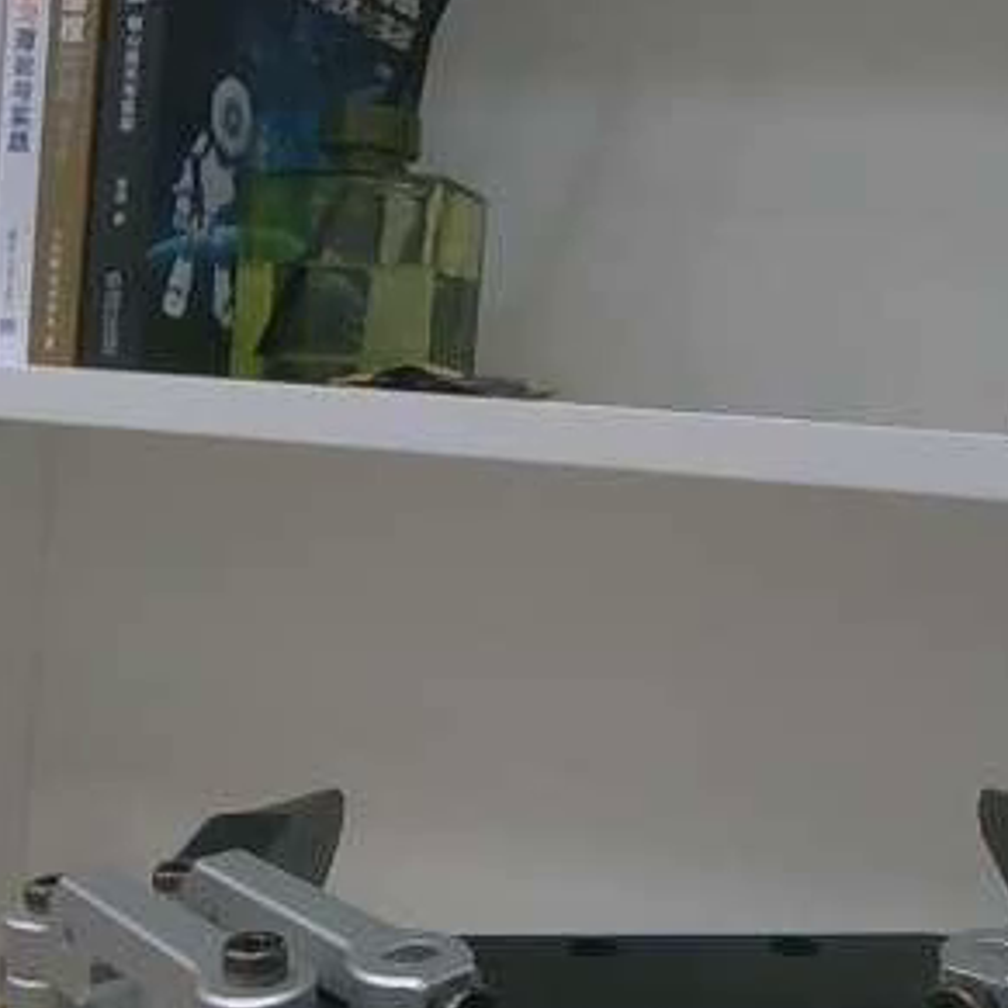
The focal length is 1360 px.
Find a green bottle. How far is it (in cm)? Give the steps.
Position in the image: (361, 244)
Edges: (240, 242), (483, 242)
Size in pixels = 483 - 240 = 243 px
Physical size: about 9.6 cm
Distance = focal length * physical size / size in pixels = 1360 * 9.6 / 243 = 53.7 cm
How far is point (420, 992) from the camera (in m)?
0.12
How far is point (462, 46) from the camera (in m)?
0.65
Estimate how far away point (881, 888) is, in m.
0.61
